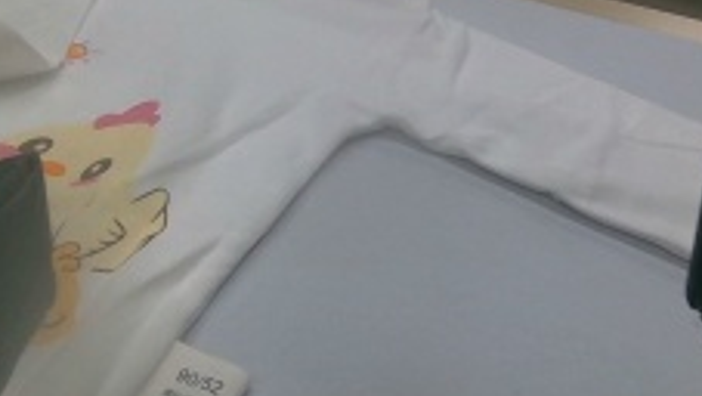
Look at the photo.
The z-distance from the camera to the size tag near column 187, row 391 is 6.8 in.
The camera's distance to the surface at column 252, row 103 comes out to 11.0 in.
From the viewpoint of this photo, the surface at column 502, row 112 is 11.6 in away.
The surface at column 341, row 208 has a depth from the camera of 9.4 in.
The picture puts the surface at column 224, row 69 at a depth of 11.9 in.
From the viewpoint of this photo, the surface at column 276, row 17 is 13.8 in away.
The distance between the lens and the surface at column 480, row 81 is 12.5 in.
Seen from the camera, the surface at column 211, row 26 lies at a depth of 13.3 in.
